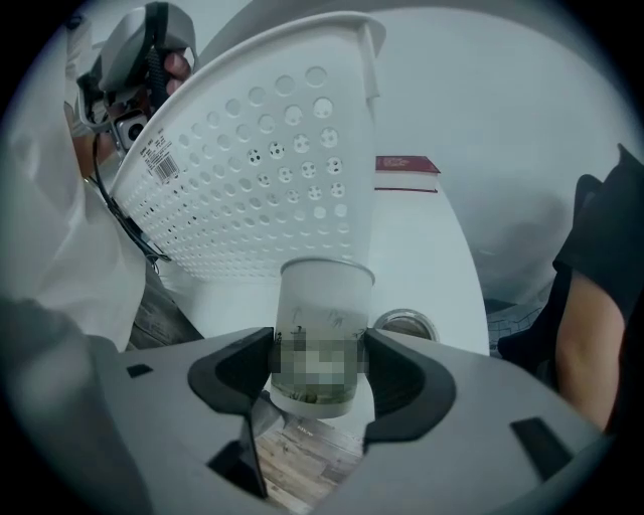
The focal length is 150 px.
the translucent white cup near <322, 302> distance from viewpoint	7.8cm
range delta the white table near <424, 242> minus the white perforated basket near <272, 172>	12.4cm
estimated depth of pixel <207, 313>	21.9cm
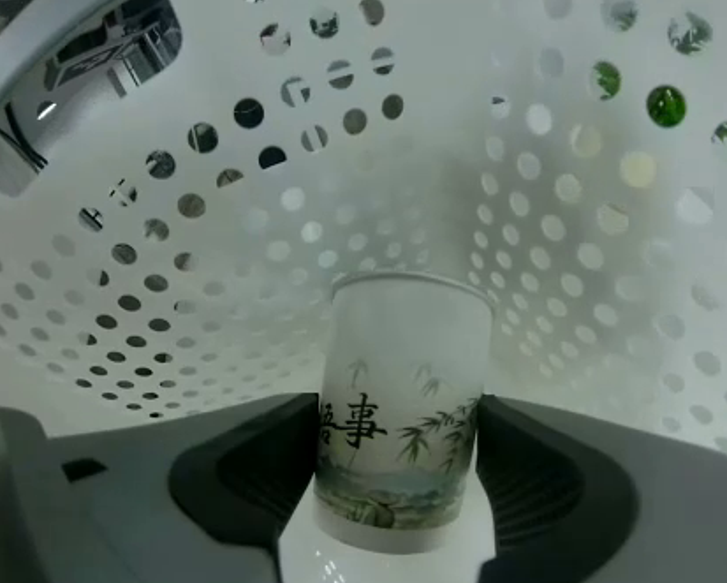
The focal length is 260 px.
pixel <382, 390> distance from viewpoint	7.6cm
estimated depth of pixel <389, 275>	8.1cm
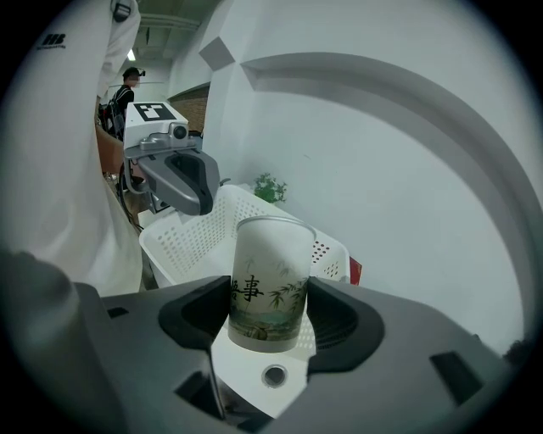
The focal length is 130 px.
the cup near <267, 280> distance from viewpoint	7.2cm
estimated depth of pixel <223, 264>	36.9cm
